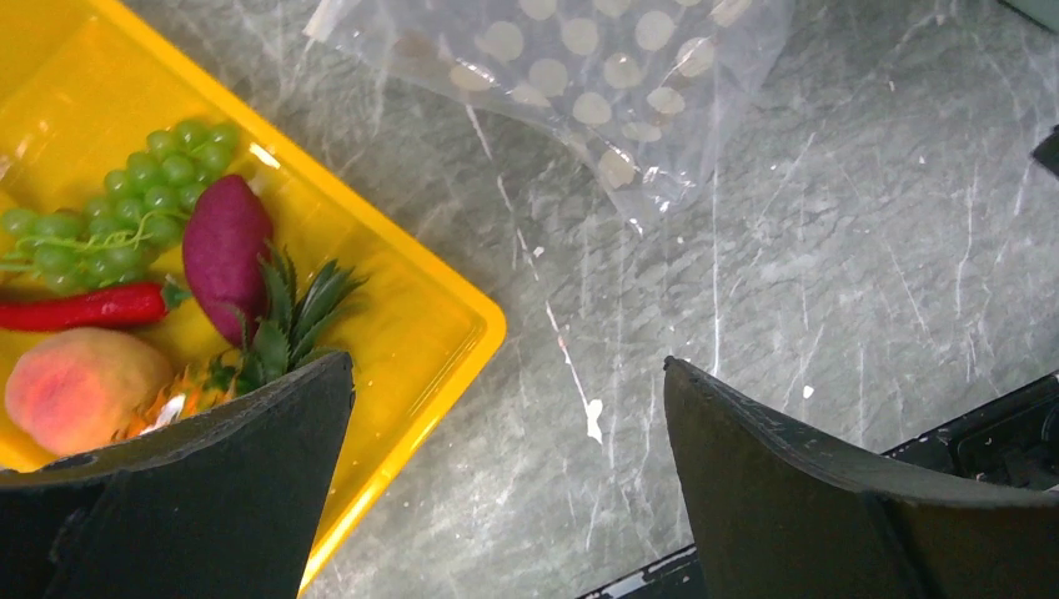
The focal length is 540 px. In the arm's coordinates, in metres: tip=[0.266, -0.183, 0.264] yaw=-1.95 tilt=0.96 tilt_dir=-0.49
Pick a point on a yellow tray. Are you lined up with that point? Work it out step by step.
Yellow tray: at (100, 86)
Going straight down, the gripper lands at: (472, 348)
Offset right in the image ≈ -0.254 m
Offset up in the image ≈ 0.175 m
Image right, in the arm's axes = (cos(yaw), sin(yaw)) = (cos(-1.95), sin(-1.95)) = (-0.370, -0.929)
Image up, in the arm's axes = (-sin(yaw), cos(yaw)) = (0.929, -0.370)
Move = offset right × image right + offset up × image up = -0.254 × (-0.370, -0.929) + 0.175 × (0.929, -0.370) = (0.257, 0.171) m
Target = tip + move = (0.266, -0.183) + (0.257, 0.171) = (0.523, -0.012) m
Length of the move = √(0.257² + 0.171²) = 0.309 m
Lined up (within 0.02 m)? 0.309 ≥ 0.02, so no
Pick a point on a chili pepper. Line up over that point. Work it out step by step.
Chili pepper: at (134, 305)
Going straight down, the gripper lands at: (472, 348)
Offset right in the image ≈ -0.214 m
Offset up in the image ≈ 0.024 m
Image right, in the arm's axes = (cos(yaw), sin(yaw)) = (cos(-1.95), sin(-1.95)) = (-0.370, -0.929)
Image up, in the arm's axes = (-sin(yaw), cos(yaw)) = (0.929, -0.370)
Move = offset right × image right + offset up × image up = -0.214 × (-0.370, -0.929) + 0.024 × (0.929, -0.370) = (0.101, 0.190) m
Target = tip + move = (0.266, -0.183) + (0.101, 0.190) = (0.367, 0.007) m
Length of the move = √(0.101² + 0.190²) = 0.215 m
Lined up before the move (within 0.02 m)? 0.215 ≥ 0.02, so no
